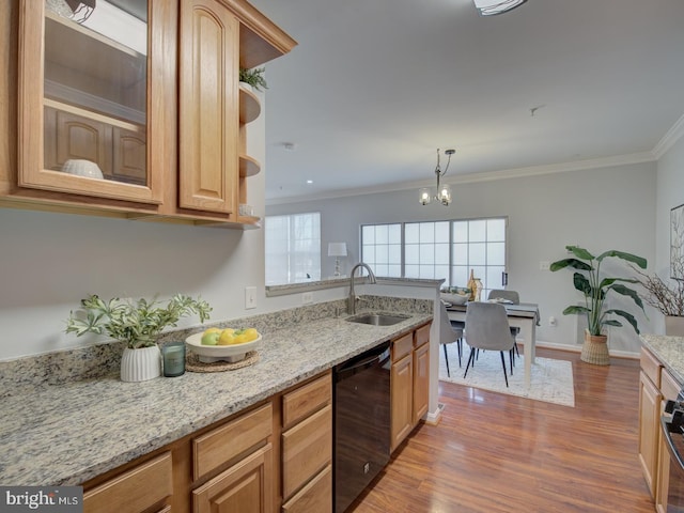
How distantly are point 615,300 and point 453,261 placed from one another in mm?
2185

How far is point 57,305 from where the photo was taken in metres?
1.22

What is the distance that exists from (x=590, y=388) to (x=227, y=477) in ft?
12.3

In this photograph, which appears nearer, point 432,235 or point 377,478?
point 377,478

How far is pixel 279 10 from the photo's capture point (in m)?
1.74

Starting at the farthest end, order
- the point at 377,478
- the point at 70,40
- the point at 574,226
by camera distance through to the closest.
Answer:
the point at 574,226 → the point at 377,478 → the point at 70,40

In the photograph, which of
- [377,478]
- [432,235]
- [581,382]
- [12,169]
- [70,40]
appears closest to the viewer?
[12,169]

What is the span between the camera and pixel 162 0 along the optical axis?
3.84ft

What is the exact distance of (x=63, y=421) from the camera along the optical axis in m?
0.94

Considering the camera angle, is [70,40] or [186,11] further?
[186,11]

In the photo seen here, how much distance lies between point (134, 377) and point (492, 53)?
261 cm

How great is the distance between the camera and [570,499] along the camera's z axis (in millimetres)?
1864

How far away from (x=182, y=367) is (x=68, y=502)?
0.61 m

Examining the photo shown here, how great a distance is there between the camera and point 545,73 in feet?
7.53

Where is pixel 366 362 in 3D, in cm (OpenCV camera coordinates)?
(13, 58, 177)

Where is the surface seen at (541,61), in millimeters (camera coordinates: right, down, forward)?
(1311, -1283, 2156)

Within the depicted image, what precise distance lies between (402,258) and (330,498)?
4.86m

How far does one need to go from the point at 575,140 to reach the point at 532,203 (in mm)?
1338

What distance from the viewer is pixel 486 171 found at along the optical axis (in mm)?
5109

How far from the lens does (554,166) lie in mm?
4691

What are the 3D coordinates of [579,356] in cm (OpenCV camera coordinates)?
(317, 133, 438)

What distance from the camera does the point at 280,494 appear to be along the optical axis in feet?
4.22
